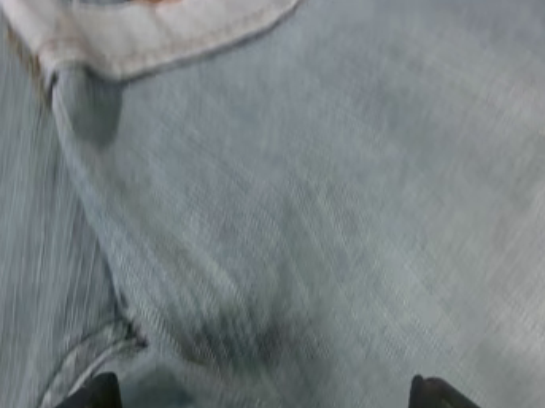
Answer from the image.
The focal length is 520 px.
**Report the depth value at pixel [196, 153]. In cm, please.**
17.5

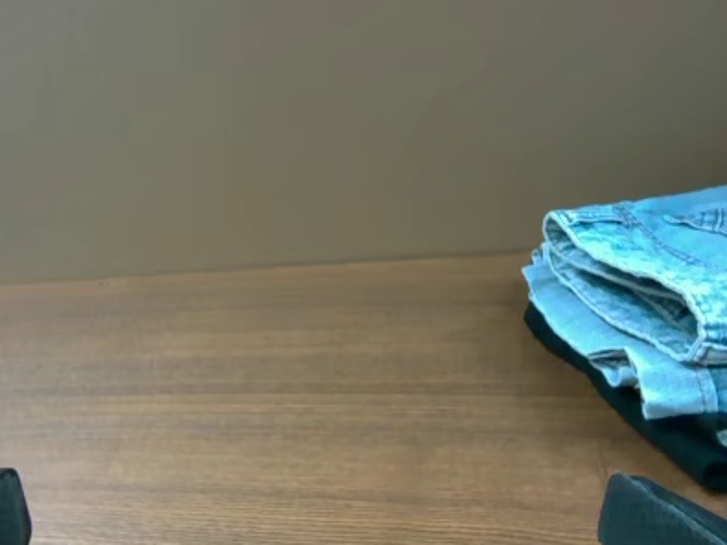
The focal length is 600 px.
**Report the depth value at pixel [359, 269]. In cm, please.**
62.6

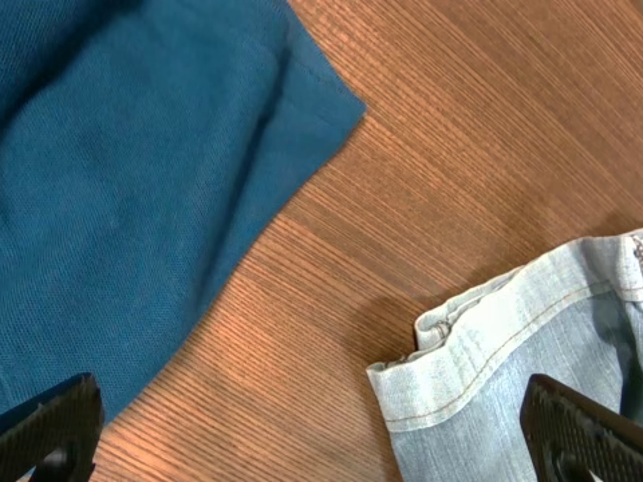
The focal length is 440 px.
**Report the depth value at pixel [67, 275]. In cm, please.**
16.3

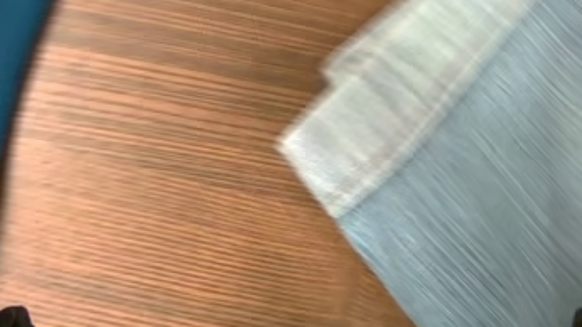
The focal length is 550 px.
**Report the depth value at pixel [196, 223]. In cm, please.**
21.1

